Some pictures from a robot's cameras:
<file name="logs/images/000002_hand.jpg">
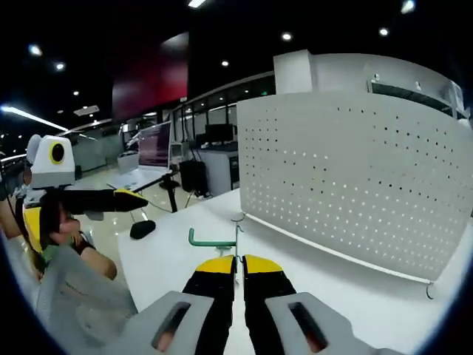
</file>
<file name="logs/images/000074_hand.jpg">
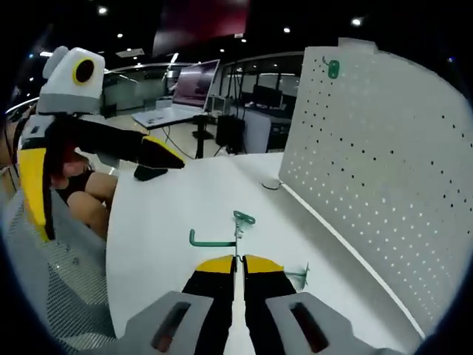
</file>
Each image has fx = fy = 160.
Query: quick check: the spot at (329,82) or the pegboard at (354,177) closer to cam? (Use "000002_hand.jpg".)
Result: The pegboard at (354,177)
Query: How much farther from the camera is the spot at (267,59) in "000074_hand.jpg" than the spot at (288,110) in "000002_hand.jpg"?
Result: 338 cm
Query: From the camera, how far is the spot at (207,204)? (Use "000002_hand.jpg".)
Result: 62 cm
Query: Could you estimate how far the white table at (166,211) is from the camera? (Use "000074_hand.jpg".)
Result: 28 cm
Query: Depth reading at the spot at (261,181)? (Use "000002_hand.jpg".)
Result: 44 cm
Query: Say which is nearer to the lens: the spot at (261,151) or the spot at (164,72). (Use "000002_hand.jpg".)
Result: The spot at (261,151)
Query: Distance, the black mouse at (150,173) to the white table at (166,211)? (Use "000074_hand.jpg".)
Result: 14 cm
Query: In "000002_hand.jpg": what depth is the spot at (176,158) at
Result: 476 cm
